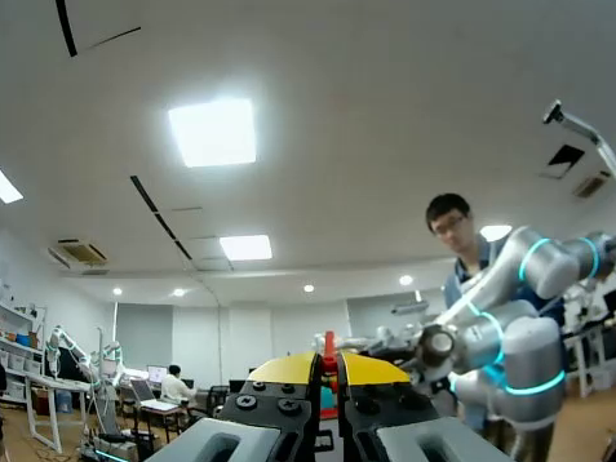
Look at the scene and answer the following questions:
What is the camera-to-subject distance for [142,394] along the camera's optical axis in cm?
179.1

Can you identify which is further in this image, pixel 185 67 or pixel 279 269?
pixel 279 269

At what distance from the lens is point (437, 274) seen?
15.249 ft

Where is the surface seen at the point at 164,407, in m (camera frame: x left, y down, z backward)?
(1.282, 1.496, -1.763)

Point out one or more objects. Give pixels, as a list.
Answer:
- tape (329, 343)

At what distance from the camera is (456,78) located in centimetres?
146.3

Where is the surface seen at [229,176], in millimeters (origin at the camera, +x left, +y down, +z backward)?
(686, -473, -2274)

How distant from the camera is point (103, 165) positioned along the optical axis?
6.179ft

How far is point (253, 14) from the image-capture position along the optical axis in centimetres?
111.9

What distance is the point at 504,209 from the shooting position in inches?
121.16

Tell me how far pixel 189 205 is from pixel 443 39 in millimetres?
2571

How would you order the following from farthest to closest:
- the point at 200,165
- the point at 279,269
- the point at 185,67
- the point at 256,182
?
the point at 279,269
the point at 256,182
the point at 200,165
the point at 185,67

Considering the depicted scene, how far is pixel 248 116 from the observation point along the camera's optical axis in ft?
5.574

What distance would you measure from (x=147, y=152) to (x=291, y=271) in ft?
8.829

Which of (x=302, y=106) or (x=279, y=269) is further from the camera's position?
(x=279, y=269)

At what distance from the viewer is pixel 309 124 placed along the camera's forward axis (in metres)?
1.873

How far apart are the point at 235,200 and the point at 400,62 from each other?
1.883 meters

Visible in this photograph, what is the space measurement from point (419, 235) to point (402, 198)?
105.1cm
